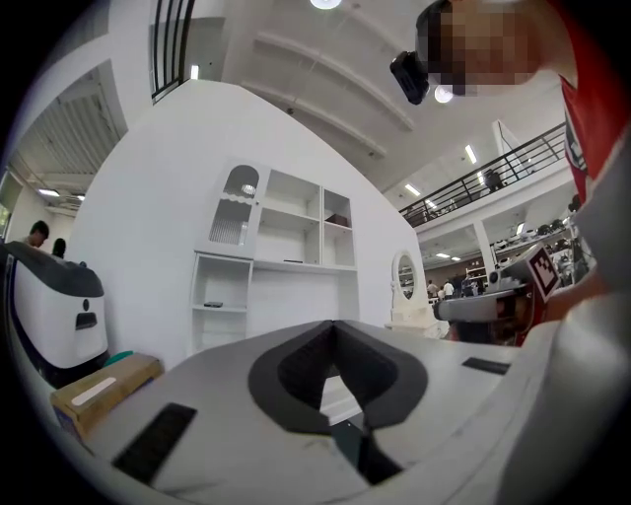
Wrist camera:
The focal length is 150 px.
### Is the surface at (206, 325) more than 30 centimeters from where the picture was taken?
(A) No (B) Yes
B

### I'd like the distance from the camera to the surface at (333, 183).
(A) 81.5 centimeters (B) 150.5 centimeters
B

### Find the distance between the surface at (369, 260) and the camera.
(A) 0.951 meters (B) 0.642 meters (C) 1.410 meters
C

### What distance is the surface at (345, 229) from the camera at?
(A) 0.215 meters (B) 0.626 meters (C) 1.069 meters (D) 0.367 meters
C

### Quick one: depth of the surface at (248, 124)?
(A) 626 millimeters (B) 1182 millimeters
B

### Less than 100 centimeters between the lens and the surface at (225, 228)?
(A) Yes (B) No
A

